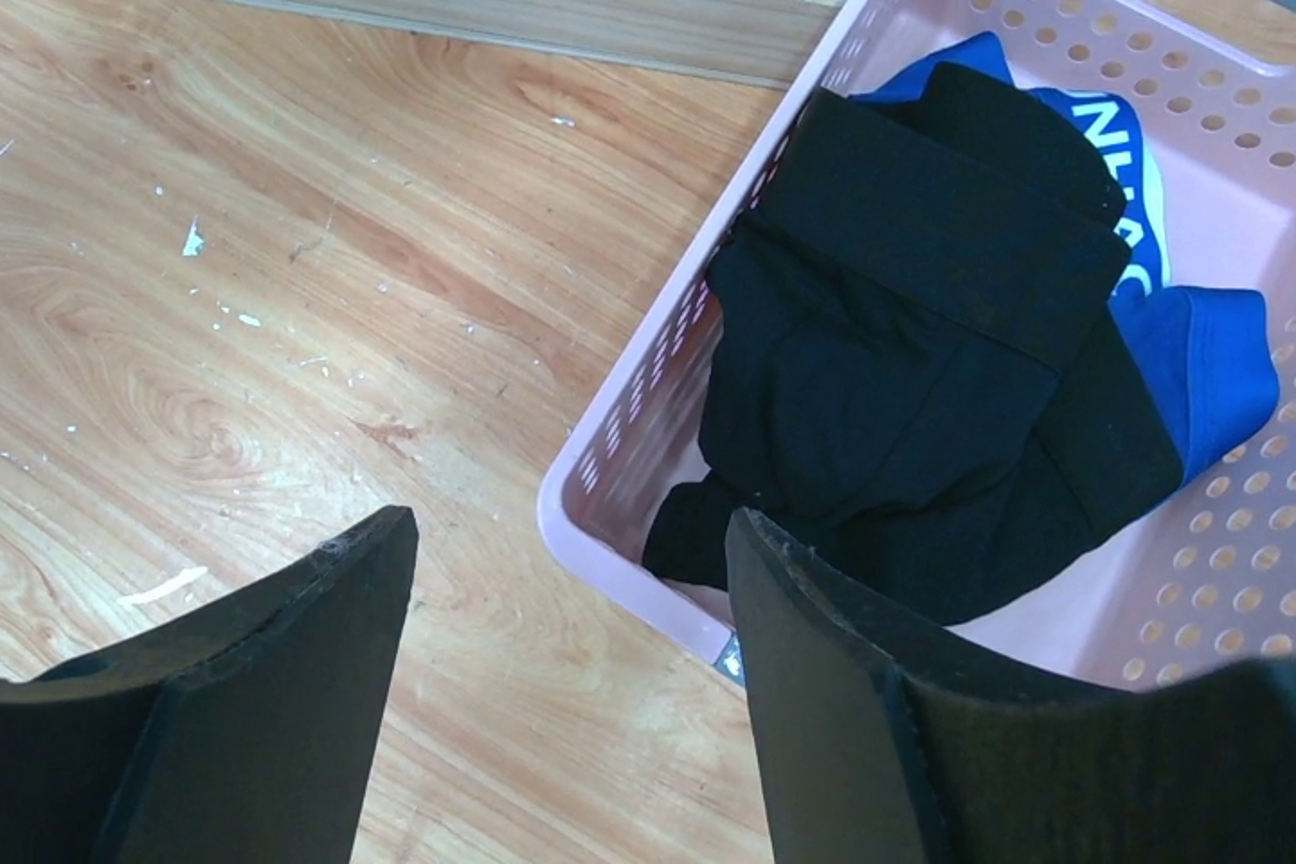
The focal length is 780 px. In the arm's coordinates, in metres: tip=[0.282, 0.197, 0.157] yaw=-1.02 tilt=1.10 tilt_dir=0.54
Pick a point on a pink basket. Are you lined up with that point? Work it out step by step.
Pink basket: pixel (1226, 580)
Spot straight below the gripper: (575, 551)
Error right in the image ~ 0.211 m
Error up in the image ~ -0.005 m
Image right, in the arm's axes = (cos(yaw), sin(yaw)) = (cos(-1.02), sin(-1.02)) = (0.523, -0.852)
Image up, in the arm's axes = (-sin(yaw), cos(yaw)) = (0.852, 0.523)
Move = error right * image right + error up * image up = 0.211 * (0.523, -0.852) + (-0.005) * (0.852, 0.523) = (0.106, -0.182) m
Goal = tip + move = (0.282, 0.197) + (0.106, -0.182) = (0.388, 0.015) m
Distance to move = sqrt(0.106**2 + (-0.182)**2) = 0.211 m
Lined up (within 0.02 m)? 0.211 >= 0.02, so no
